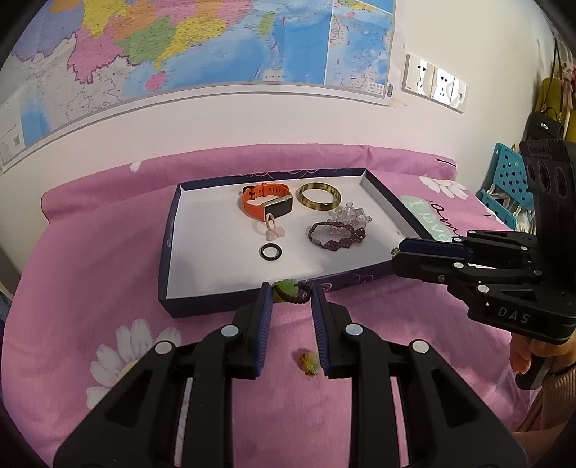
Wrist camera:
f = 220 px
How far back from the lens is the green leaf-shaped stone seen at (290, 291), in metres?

Depth: 0.122 metres.

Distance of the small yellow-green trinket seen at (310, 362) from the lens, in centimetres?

Somewhere near 14.3 centimetres.

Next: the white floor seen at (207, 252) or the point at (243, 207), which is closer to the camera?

The white floor seen at (207, 252).

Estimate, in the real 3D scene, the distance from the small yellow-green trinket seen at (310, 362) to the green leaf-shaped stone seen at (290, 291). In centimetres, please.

Somewhere around 6.8 centimetres.

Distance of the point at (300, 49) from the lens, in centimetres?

Close to 26.7 centimetres.

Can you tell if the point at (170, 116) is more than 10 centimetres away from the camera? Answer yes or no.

yes

